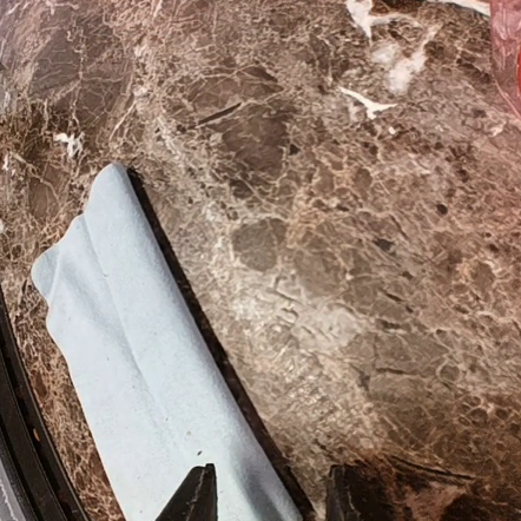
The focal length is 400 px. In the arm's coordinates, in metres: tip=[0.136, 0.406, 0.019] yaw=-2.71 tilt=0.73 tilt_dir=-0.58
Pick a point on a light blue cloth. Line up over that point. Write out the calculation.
Light blue cloth: at (159, 407)
Going straight down, the gripper lands at: (288, 472)
Offset right in the image ≈ -0.043 m
Offset up in the image ≈ 0.015 m
Image right, in the arm's axes = (cos(yaw), sin(yaw)) = (cos(-2.71), sin(-2.71)) = (-0.908, -0.418)
Image up, in the arm's axes = (-sin(yaw), cos(yaw)) = (0.418, -0.908)
Move = offset right × image right + offset up × image up = -0.043 × (-0.908, -0.418) + 0.015 × (0.418, -0.908) = (0.045, 0.004) m
Goal = tip + move = (0.136, 0.406) + (0.045, 0.004) = (0.181, 0.410) m
Length of the move = √(0.045² + 0.004²) = 0.045 m
Already lined up (within 0.02 m)? 0.045 ≥ 0.02, so no
